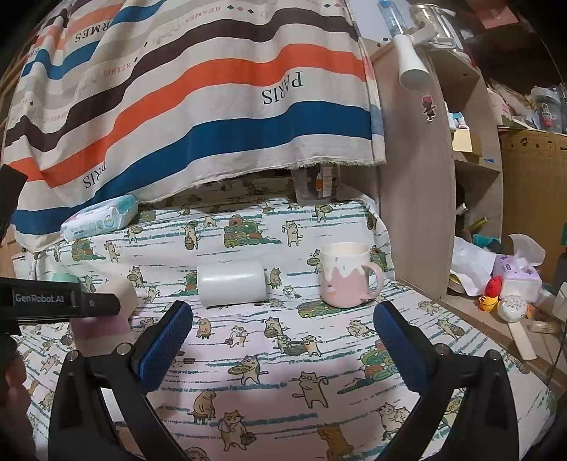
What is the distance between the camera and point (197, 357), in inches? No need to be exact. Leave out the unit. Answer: 9
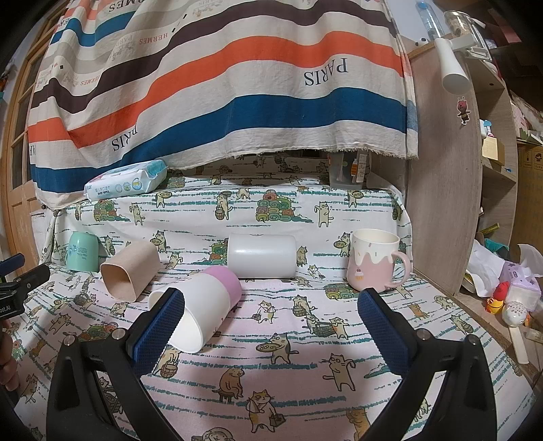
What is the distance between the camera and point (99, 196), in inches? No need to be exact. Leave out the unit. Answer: 14
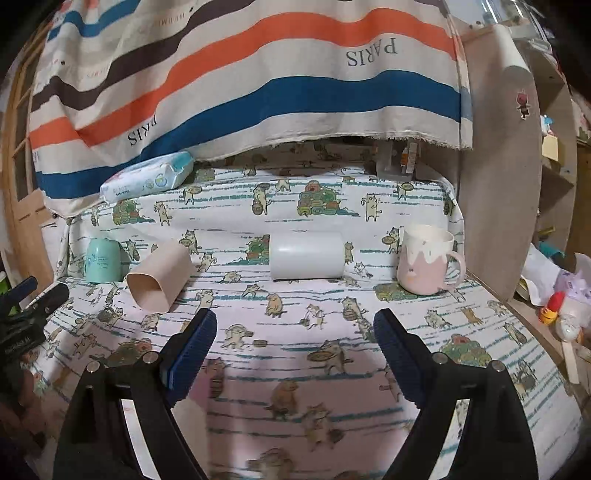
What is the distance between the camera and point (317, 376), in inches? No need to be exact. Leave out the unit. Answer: 8
